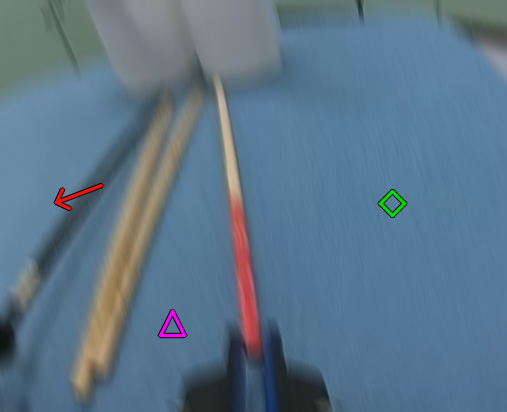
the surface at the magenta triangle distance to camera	6.2 inches
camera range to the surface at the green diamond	7.2 inches
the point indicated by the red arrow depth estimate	9.6 inches
